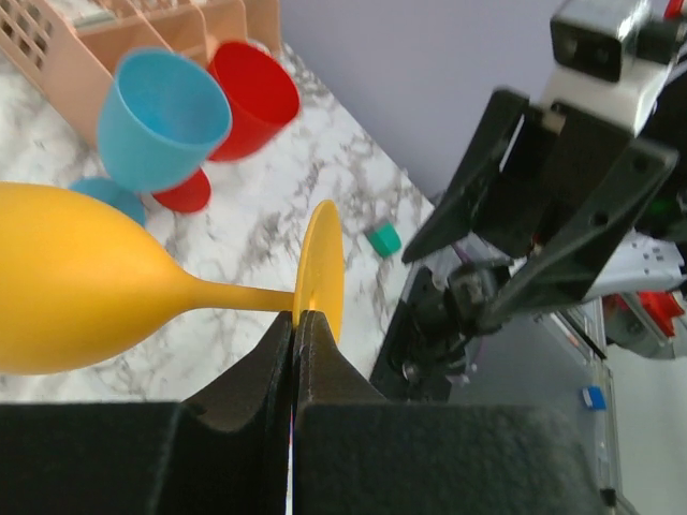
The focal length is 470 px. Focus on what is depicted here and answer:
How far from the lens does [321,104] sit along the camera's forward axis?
742 mm

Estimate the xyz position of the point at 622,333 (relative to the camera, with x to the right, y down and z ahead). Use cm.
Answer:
(84.0, 22.9, 143.2)

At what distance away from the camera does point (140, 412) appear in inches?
1.27

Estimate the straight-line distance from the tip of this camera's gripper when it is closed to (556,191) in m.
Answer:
0.207

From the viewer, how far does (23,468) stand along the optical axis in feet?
0.096

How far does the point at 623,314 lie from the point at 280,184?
48.47 inches

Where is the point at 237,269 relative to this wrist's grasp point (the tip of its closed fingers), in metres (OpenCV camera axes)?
(-0.100, -0.007, 0.348)

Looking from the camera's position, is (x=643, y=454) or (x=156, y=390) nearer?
(x=156, y=390)

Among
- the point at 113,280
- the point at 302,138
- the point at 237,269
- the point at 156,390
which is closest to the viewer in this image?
the point at 113,280

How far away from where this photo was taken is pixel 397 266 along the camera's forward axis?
69.4cm

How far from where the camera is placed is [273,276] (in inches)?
20.73

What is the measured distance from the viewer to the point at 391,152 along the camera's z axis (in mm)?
849

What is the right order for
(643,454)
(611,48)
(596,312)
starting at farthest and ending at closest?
(643,454)
(596,312)
(611,48)

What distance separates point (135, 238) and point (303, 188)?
1.570ft

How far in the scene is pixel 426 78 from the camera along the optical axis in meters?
0.753

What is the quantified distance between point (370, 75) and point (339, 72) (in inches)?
2.14

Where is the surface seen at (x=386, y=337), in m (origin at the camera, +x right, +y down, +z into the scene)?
(0.056, 0.105, 0.611)

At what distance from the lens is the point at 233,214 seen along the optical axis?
1.721 feet

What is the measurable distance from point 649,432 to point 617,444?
1.591 metres

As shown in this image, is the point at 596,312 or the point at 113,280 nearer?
the point at 113,280

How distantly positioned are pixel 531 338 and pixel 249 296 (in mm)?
822

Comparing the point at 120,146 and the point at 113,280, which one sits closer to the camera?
the point at 113,280

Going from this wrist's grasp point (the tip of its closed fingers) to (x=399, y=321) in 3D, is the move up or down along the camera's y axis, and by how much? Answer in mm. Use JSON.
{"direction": "down", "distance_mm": 67}

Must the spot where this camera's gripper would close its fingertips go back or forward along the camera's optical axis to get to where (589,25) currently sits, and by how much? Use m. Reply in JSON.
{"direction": "forward", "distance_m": 0.084}

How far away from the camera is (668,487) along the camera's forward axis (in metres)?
1.983

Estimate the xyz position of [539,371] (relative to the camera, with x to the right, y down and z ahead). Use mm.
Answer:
(350, 205, 843)

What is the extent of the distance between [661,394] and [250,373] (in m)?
2.742
